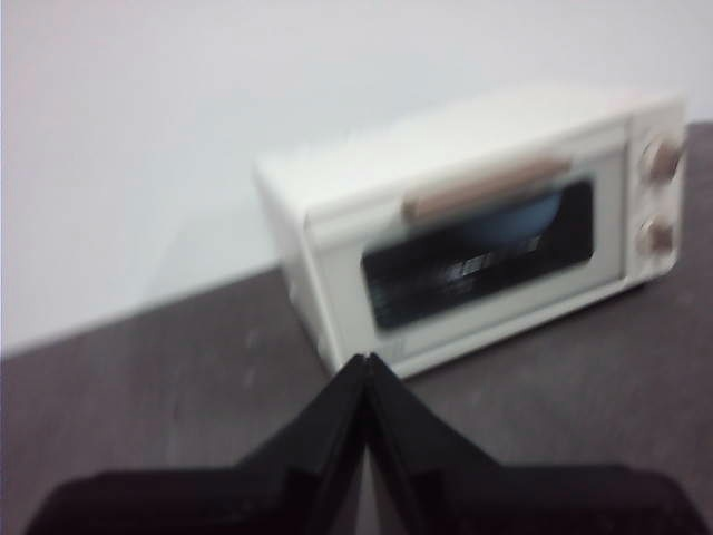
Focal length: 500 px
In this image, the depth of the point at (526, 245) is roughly 45.8 cm.
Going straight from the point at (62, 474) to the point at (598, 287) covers 53.3 cm.
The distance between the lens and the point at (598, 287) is 49.9 cm.
